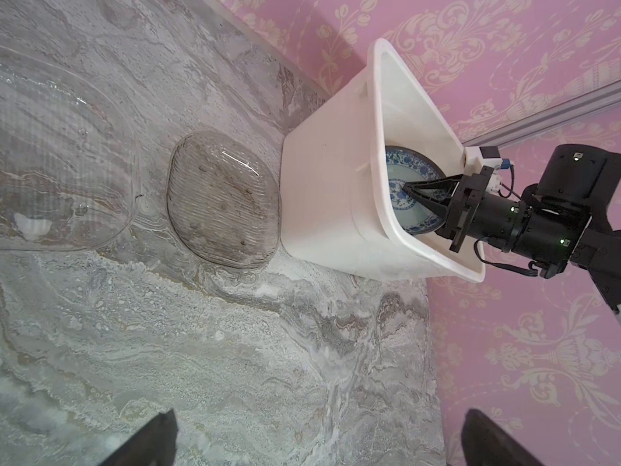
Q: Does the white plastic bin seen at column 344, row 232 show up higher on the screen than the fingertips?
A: Yes.
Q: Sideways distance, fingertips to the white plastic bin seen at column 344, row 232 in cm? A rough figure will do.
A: 3 centimetres right.
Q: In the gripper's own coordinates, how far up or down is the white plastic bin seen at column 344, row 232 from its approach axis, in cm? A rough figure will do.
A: 4 centimetres down.
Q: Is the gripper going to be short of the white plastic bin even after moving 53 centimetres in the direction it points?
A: No.
